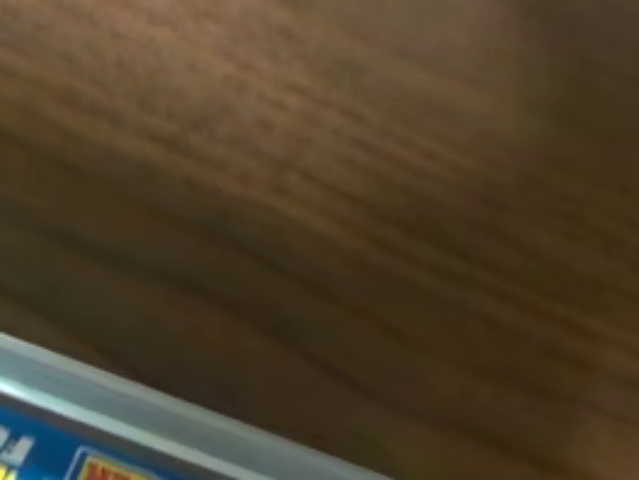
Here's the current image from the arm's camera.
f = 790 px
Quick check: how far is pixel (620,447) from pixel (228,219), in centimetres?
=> Roughly 11.8 cm.
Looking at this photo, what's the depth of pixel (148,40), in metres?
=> Its depth is about 0.200 m.
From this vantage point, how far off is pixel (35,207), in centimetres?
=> Somewhere near 19.1 cm.
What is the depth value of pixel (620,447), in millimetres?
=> It's 212 mm away.
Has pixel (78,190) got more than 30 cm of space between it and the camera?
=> No
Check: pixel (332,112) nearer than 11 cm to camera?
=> No
